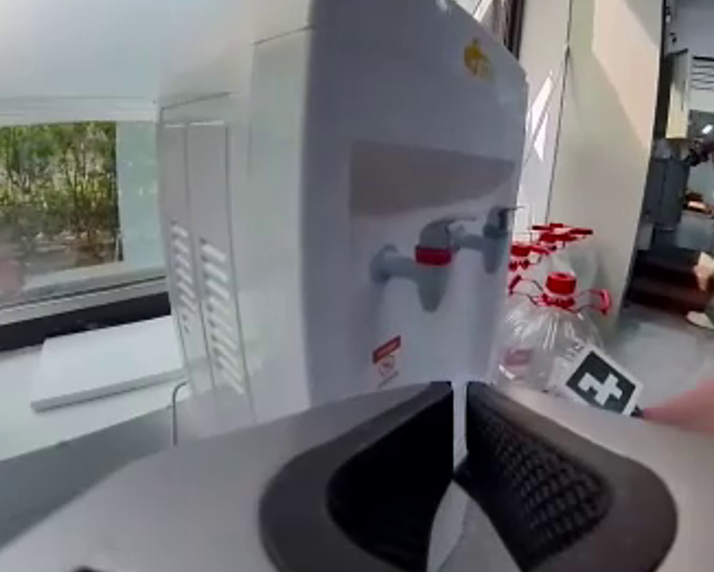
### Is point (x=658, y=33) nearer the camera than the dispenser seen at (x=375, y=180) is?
nope

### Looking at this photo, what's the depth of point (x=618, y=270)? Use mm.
1156 mm

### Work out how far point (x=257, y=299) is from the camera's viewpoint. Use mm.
205 mm

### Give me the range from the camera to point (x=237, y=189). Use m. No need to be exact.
0.19 m

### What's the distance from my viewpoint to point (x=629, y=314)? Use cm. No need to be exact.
144 cm

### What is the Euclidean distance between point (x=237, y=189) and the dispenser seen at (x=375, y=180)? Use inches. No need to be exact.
3 in

